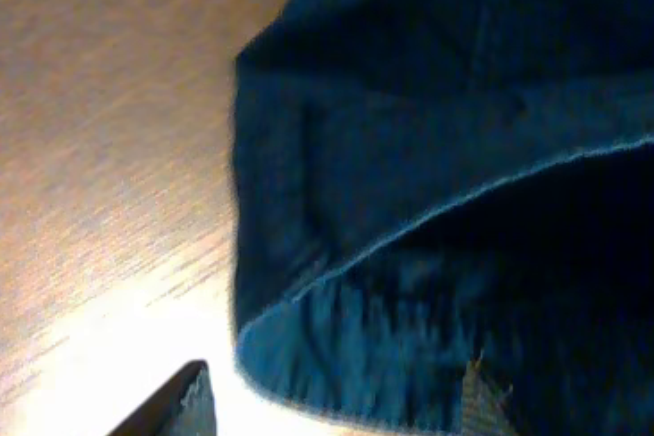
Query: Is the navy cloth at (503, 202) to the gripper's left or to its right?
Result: Right
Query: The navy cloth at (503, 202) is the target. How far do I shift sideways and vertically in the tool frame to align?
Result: 59 mm right, 28 mm down
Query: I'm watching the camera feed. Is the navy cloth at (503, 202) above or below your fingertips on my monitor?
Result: Above
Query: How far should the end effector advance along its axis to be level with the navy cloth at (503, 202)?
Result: About 119 mm
